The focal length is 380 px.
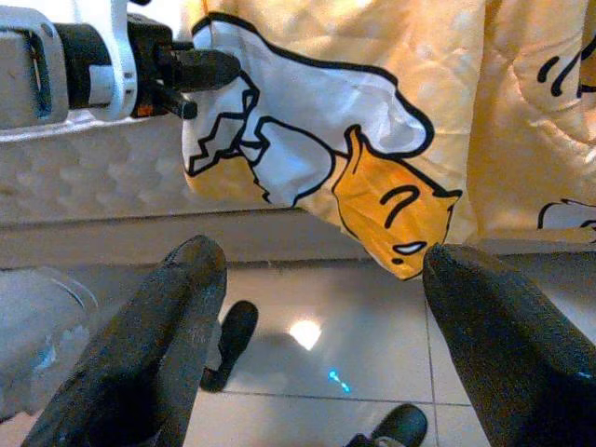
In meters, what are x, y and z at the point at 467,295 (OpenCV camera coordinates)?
(0.036, 0.016, 0.081)

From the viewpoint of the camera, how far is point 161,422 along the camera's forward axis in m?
0.063

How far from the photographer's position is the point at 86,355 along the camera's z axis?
0.062 meters

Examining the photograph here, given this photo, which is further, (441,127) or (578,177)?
(578,177)

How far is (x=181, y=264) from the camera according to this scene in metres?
0.080

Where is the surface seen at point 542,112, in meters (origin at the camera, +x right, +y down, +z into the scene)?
(0.172, -0.077, 0.263)

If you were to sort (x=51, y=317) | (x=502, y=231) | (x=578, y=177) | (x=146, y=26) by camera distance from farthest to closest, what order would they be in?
(x=502, y=231) > (x=578, y=177) > (x=51, y=317) > (x=146, y=26)

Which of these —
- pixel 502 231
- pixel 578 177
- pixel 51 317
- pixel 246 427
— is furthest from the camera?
pixel 246 427

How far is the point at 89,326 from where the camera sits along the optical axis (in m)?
0.283

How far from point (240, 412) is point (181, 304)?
0.687m

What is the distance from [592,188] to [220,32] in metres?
0.326

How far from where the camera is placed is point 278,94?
29.1cm

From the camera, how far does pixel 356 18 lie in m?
0.242

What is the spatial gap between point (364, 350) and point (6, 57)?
62.2 centimetres

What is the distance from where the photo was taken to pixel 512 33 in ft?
0.747

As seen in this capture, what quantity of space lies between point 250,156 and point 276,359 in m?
0.466

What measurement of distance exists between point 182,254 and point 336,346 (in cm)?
63.0

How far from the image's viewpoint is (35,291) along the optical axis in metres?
0.266

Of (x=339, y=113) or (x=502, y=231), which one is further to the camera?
(x=502, y=231)

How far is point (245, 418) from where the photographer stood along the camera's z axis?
661 mm

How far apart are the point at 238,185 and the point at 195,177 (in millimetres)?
47

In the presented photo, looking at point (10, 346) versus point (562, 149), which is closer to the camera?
point (10, 346)

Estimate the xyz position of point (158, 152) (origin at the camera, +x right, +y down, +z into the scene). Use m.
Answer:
(-0.149, -0.073, 0.397)
